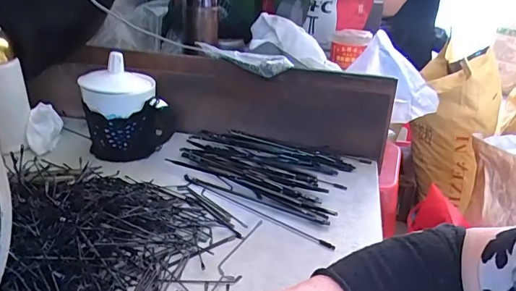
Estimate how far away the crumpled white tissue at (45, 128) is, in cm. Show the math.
Edge pixels: (41, 102), (41, 155)
Real size ≈ 7.1 cm
Size in pixels = 155 - 102 = 53 px
Focal length ≈ 410 px
Distance = focal length · real size / size in pixels = 410 · 7.1 / 53 = 54.9 cm
